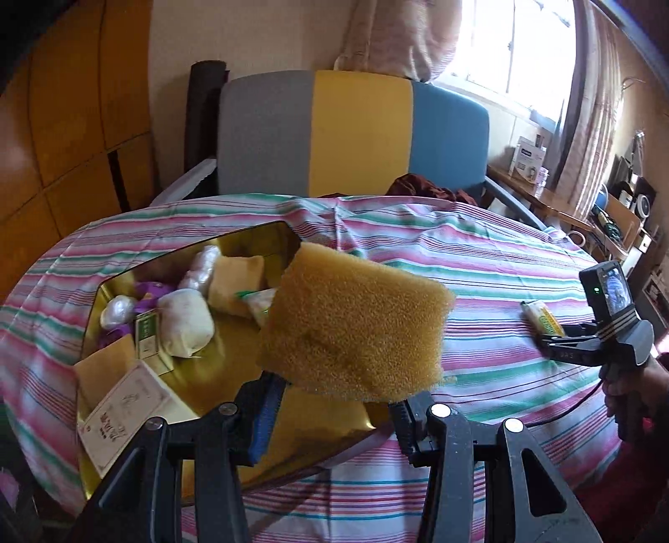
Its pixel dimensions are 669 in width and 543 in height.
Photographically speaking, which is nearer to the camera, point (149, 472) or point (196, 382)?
point (149, 472)

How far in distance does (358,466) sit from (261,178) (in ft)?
3.220

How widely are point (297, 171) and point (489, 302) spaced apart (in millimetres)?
822

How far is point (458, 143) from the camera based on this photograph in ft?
2.707

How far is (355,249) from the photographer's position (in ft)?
1.165

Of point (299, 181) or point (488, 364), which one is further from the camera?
point (299, 181)

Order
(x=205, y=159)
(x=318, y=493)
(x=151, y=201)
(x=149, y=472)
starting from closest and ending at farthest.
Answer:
(x=149, y=472)
(x=318, y=493)
(x=205, y=159)
(x=151, y=201)

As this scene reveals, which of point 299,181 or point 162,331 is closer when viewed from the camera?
point 162,331

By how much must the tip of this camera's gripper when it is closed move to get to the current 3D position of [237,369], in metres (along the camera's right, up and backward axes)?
(-0.091, -0.040, -0.096)

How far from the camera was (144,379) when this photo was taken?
0.488ft

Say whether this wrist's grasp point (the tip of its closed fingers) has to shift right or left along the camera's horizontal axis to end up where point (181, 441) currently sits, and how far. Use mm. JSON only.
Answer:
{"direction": "left", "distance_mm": 48}

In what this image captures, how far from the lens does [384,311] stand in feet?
0.221

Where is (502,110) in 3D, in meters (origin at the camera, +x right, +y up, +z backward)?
(0.928, 0.997, -0.901)

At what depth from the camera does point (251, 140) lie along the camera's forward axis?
82.1 centimetres

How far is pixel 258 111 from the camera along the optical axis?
766 millimetres

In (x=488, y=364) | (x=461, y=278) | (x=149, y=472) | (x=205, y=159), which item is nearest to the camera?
(x=149, y=472)

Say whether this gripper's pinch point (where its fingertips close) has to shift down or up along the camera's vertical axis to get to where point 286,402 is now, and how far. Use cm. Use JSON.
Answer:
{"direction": "down", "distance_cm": 6.2}

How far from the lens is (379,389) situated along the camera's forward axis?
65 millimetres

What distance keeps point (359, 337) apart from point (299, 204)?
0.430 metres

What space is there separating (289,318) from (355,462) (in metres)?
0.165

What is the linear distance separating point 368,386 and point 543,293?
18.83 inches

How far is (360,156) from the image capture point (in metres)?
0.861

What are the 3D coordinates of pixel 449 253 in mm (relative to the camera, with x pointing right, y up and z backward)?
(198, 66, -402)

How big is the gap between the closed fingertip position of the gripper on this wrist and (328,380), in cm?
6.5

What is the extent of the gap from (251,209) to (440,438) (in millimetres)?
485

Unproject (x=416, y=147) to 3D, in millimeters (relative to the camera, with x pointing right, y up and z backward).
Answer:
(323, 559, -839)

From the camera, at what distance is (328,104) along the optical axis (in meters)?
0.761
